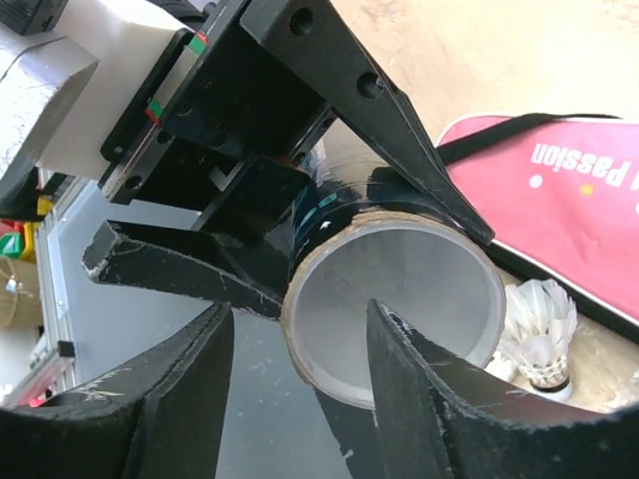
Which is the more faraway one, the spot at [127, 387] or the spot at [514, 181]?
spot at [514, 181]
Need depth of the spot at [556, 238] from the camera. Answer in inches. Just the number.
13.5
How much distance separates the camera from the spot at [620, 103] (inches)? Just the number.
14.5
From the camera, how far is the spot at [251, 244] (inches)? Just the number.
8.3
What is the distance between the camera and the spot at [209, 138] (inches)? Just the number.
6.3
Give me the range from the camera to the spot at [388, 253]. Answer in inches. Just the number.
6.1
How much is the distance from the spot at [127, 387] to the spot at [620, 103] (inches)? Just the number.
16.3
